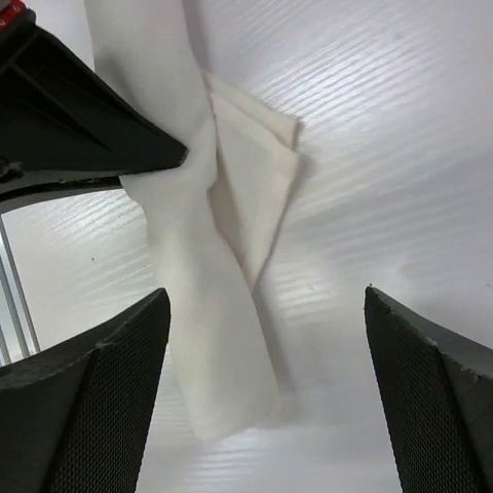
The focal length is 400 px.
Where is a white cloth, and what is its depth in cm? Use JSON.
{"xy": [143, 51], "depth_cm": 19.7}
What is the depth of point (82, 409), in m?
0.08
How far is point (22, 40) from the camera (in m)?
0.16
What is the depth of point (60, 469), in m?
0.07
